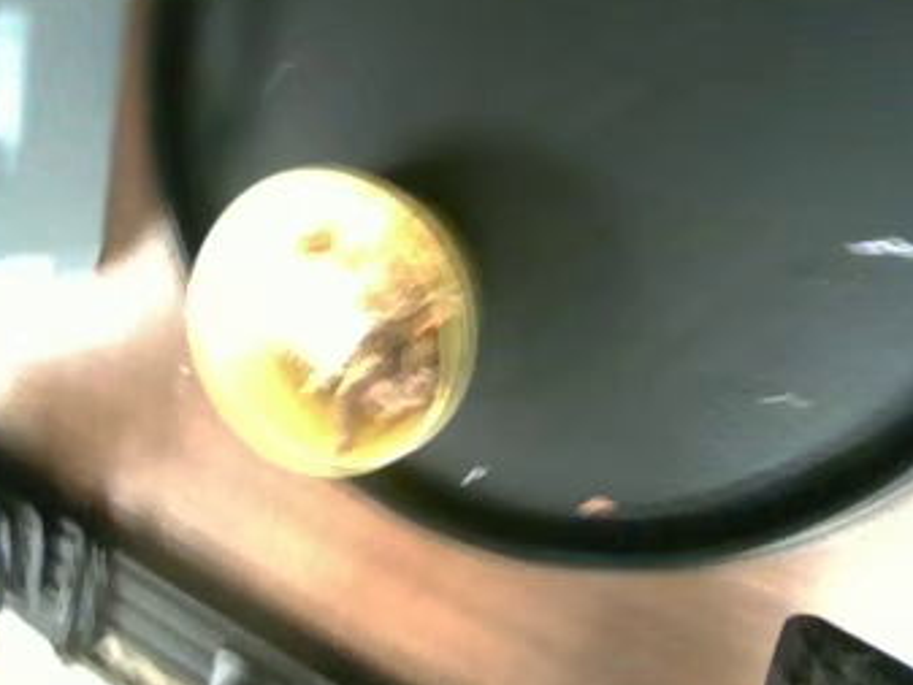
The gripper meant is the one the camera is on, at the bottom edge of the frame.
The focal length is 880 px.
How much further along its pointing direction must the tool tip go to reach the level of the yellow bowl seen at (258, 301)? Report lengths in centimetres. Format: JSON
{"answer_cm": 29.6}
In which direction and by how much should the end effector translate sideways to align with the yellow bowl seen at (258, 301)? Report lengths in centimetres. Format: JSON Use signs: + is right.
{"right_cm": -4.1}
